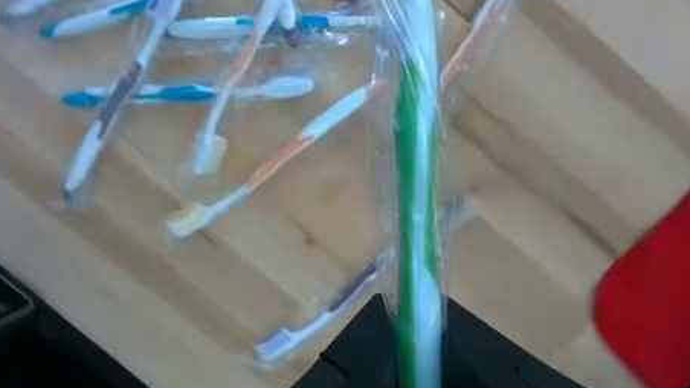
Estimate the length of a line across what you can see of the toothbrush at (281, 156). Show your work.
Physical span ≈ 18.3 cm
Edge pixels: (171, 233), (381, 88)
Span in pixels = sqrt((381 - 171)^2 + (233 - 88)^2) = 255 px
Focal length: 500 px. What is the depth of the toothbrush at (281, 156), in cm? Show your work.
Depth = focal length * physical span / span in pixels = 500 * 18.3 / 255 = 35.9 cm
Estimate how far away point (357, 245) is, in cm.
35.1
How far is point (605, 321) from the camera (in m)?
0.336
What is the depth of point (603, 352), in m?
0.344
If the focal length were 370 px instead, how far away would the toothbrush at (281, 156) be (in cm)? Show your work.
Depth = focal length * physical span / span in pixels = 370 * 18.3 / 255 = 26.6 cm
